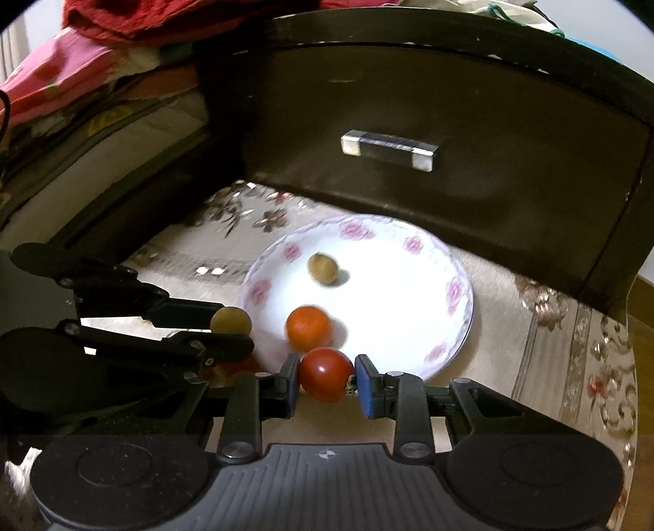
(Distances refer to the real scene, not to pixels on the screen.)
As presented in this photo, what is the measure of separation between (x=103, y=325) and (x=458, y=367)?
1.124 ft

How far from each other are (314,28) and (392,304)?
26.2 cm

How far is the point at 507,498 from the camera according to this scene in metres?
0.039

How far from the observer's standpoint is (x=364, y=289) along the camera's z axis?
26.0 cm

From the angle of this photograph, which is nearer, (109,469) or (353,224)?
(109,469)

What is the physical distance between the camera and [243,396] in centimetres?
7.9

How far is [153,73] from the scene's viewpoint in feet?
0.860

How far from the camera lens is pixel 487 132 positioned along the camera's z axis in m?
0.197

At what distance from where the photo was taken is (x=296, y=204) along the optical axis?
0.356 m

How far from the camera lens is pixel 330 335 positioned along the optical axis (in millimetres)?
217

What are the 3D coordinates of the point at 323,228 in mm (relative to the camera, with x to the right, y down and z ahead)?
(-6, -56, 285)

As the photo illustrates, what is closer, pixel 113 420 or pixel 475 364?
pixel 113 420

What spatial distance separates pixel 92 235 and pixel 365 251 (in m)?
0.325

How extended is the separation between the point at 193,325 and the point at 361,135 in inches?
8.56

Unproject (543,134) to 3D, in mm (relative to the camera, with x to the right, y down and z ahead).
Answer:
(165, -118, 167)

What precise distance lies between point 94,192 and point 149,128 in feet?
0.356

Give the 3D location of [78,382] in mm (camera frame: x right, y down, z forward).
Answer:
(-80, 30, 68)

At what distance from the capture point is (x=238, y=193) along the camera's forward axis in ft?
1.282

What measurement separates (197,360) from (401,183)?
244 mm

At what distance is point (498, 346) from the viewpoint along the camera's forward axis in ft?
0.699

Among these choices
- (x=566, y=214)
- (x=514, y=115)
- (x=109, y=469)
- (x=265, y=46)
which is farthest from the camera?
(x=265, y=46)

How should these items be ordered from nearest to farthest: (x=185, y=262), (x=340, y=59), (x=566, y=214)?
(x=566, y=214), (x=340, y=59), (x=185, y=262)

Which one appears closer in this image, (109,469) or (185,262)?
(109,469)
